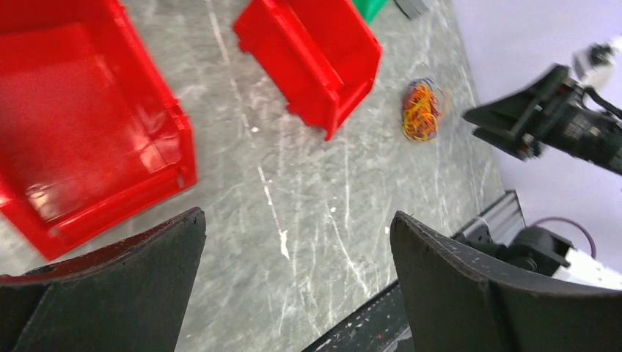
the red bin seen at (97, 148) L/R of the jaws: Left.
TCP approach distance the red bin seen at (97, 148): 11 centimetres.
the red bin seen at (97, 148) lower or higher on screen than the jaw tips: Higher.
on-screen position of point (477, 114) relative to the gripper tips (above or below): Above.
